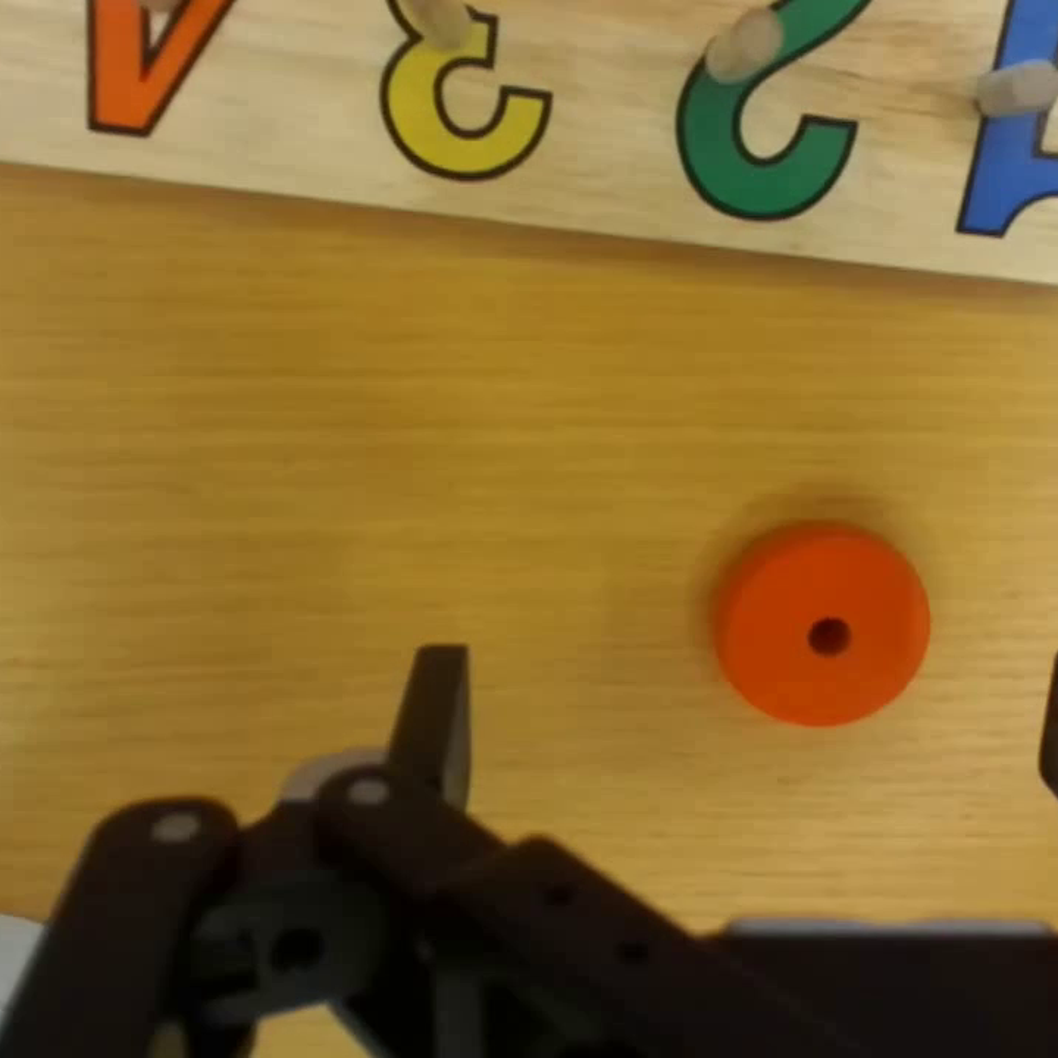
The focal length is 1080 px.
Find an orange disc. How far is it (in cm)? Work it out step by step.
Location: (825, 619)
Opposite edges: (716, 625), (929, 625)
Span in the image = 929 - 716 = 213 px
Physical span ≈ 3.7 cm
Distance from the camera = focal length * physical span / span in the image = 1080 * 3.7 / 213 = 18.8 cm
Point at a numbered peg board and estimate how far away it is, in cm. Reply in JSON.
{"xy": [563, 127], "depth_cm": 15.9}
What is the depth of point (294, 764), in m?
0.203
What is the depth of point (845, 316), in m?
0.180
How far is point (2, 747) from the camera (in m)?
0.201
